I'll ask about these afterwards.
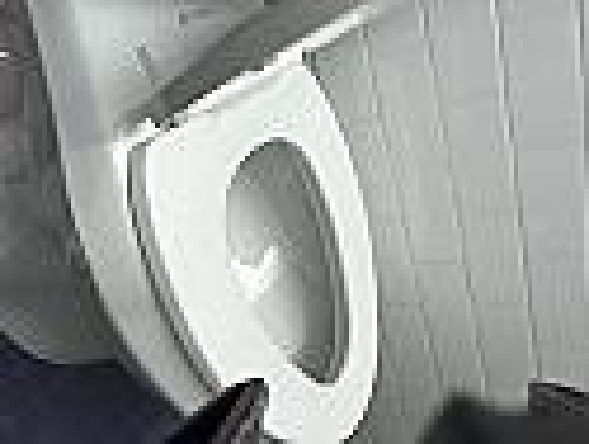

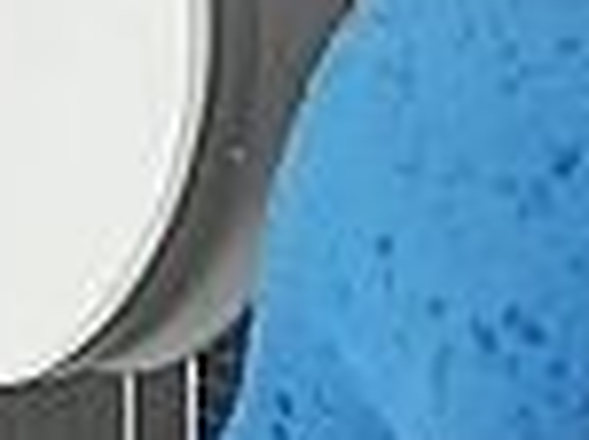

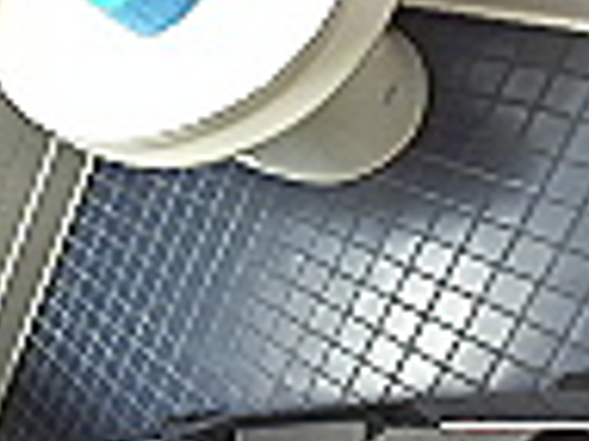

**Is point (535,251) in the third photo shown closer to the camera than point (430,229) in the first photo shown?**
No.

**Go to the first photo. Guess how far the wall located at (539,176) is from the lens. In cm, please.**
54.7 centimeters.

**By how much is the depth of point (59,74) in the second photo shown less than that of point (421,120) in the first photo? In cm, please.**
24.1 centimeters.

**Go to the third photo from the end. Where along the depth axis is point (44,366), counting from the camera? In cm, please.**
64.8 centimeters.

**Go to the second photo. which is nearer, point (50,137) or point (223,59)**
Point (223,59).

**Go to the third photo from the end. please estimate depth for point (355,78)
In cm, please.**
60.7 centimeters.

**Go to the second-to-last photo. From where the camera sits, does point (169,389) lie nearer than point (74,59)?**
No.

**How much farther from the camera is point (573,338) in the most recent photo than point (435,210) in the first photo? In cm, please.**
11.0 centimeters.

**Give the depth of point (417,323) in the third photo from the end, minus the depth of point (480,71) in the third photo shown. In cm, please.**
-12.9 centimeters.

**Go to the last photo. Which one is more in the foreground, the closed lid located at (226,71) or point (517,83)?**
The closed lid located at (226,71).

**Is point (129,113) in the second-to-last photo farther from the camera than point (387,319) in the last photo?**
No.

